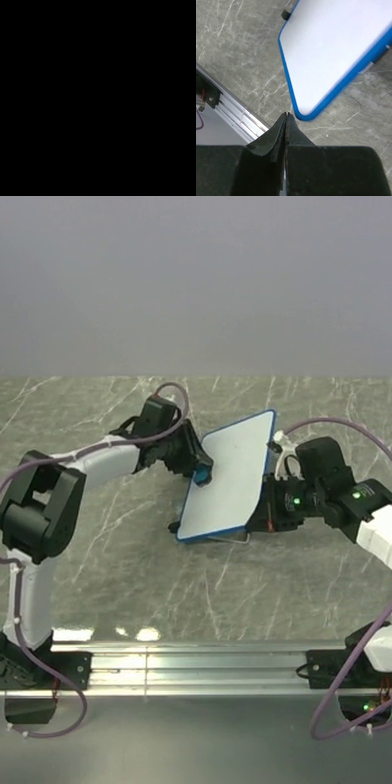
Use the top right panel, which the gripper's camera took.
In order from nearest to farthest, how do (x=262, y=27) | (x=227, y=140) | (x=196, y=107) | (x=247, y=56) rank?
(x=262, y=27) → (x=247, y=56) → (x=227, y=140) → (x=196, y=107)

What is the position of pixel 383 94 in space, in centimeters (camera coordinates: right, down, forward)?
(13.5, -0.5, 24.3)

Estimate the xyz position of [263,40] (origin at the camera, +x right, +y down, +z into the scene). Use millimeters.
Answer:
(-65, -124, 342)

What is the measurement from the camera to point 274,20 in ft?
1.04

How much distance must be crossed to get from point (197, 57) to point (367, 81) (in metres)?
0.50

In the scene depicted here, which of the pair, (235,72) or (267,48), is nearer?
(267,48)

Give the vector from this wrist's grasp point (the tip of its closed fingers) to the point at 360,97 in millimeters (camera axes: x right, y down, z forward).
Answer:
(114, -19, 112)

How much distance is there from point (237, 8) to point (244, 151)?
412 mm

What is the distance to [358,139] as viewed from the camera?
0.28 m

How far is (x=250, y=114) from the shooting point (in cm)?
41.6

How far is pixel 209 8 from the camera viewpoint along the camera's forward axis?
0.42 meters

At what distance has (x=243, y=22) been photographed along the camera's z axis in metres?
0.36

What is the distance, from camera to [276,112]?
36.8 cm

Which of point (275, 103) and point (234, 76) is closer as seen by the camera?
point (275, 103)

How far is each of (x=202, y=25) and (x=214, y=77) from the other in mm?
149

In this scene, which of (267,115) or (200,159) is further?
(267,115)

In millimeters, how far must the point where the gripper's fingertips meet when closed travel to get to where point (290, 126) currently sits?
43

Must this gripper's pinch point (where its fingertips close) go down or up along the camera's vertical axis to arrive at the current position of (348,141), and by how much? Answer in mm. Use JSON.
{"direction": "down", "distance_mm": 60}

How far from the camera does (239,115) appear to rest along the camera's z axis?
17.39 inches

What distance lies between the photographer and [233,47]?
0.40 metres

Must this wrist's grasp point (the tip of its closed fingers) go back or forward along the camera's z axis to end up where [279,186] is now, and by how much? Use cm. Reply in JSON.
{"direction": "back", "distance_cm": 7.2}

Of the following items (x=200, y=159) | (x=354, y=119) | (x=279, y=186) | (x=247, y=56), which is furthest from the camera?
(x=247, y=56)

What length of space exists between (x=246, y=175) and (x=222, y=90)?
1.538 feet

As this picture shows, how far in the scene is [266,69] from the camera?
1.166 ft

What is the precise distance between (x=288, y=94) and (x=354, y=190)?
312 millimetres

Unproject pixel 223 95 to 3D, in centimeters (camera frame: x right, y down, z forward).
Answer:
(-20.5, -0.6, 46.3)

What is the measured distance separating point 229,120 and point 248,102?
10.6cm
